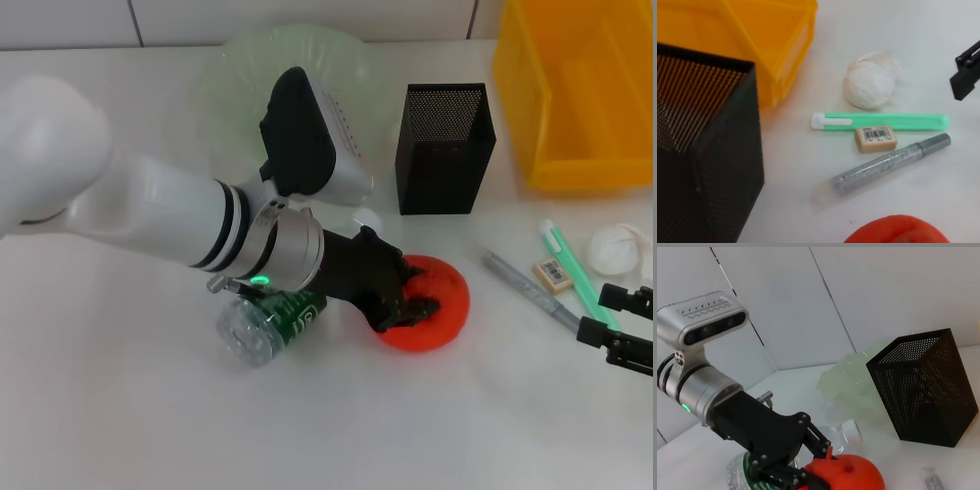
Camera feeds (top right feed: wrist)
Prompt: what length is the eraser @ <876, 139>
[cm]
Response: 3.5cm

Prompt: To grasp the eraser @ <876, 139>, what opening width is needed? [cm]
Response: 2.4cm

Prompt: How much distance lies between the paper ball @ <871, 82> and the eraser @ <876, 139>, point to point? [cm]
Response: 5.4cm

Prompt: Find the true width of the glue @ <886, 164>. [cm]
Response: 1.4cm

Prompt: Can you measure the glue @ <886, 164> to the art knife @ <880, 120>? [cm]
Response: 5.2cm

